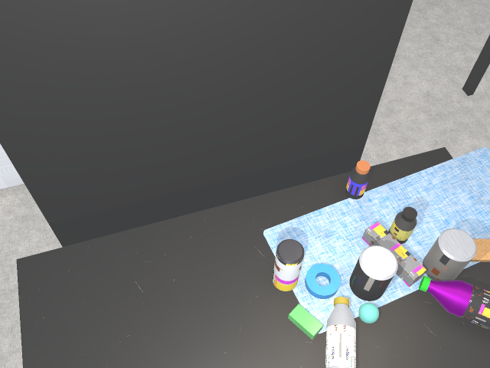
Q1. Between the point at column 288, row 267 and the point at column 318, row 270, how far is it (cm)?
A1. 13 cm

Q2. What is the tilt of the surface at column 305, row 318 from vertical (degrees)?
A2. 90°

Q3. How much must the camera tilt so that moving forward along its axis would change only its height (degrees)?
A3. 36°

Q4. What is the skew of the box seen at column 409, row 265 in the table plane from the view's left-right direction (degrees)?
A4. 54°

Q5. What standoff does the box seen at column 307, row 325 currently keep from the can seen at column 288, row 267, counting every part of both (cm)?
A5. 4 cm

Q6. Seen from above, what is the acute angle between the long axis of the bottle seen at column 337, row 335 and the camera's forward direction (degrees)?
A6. 6°

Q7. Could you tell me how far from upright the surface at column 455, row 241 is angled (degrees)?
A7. 90°

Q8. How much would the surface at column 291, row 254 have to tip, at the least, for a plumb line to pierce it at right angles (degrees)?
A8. 0°

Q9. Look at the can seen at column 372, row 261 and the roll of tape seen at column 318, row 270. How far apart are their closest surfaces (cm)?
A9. 2 cm

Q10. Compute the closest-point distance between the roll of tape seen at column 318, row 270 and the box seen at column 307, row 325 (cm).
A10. 4 cm

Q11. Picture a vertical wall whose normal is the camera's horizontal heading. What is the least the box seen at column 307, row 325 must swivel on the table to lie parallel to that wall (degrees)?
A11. 44°

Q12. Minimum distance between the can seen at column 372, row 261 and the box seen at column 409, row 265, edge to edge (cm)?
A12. 3 cm

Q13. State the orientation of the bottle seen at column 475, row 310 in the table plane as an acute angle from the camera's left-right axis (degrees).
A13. 26°

